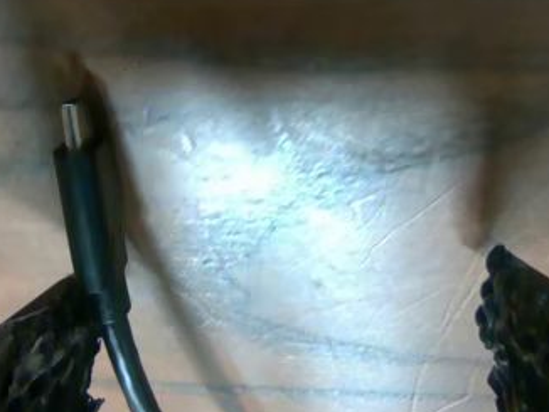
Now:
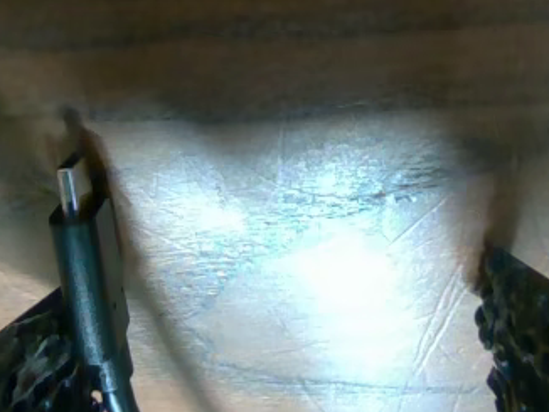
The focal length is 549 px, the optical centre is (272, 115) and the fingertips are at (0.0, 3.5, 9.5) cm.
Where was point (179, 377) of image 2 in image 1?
[179, 330]
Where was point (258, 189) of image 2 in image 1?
[263, 145]
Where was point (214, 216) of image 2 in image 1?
[220, 168]
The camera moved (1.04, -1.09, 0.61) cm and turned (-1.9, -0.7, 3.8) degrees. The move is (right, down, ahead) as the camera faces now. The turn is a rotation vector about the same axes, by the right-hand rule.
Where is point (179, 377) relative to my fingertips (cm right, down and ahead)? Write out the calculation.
Match in image 1: (179, 330)
Lens distortion: small
With the camera's turn undone = (179, 330) rotated by (1.9, 0.7, -3.8) degrees = (201, 314)
Parallax in y = 314 - 377 = -63 px
Pixels from centre = 314 - 115 = 199 px
Depth = (focal length · move down - pixels from centre · move ahead) / parallax = (549 · (-1.09) - 199 · 0.61) / (-63) = (-598.41 - 121.39) / (-63) = -719.8 / (-63) = 11.4 cm
Right of the camera = (x - centre x) · depth / focal length = (179 - 272) · 11.4 / 549 = -1.9 cm
Down from the camera = (y - centre y) · depth / focal length = (377 - 115) · 11.4 / 549 = 5.4 cm
From the fingertips = (right, down, depth) - fingertips = (-1.9, 5.4, 11.4) - (0.0, 3.5, 9.5) = (-1.9, 1.9, 1.9) cm
Between the fingers? no
